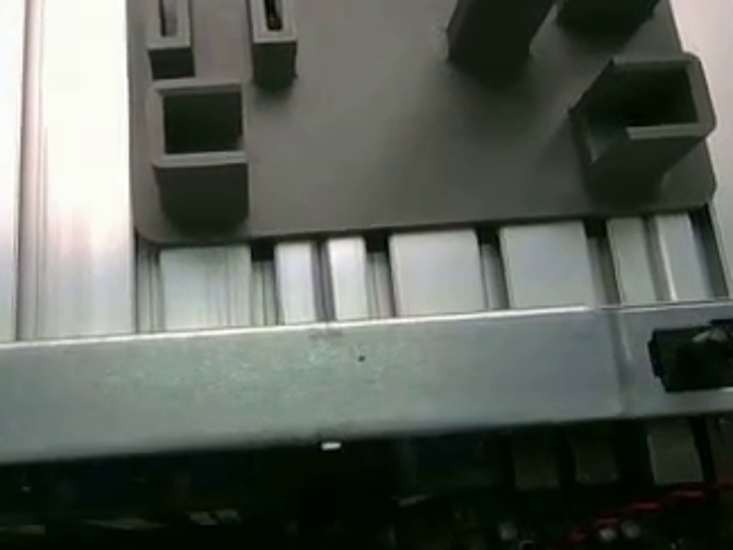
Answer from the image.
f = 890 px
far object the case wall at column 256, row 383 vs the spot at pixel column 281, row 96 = the spot at pixel column 281, row 96
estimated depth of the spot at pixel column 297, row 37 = 33.7cm
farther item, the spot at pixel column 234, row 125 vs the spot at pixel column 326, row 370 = the spot at pixel column 234, row 125
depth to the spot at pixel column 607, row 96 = 31.9cm
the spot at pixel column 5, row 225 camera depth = 30.7cm
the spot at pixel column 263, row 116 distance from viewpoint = 32.5cm
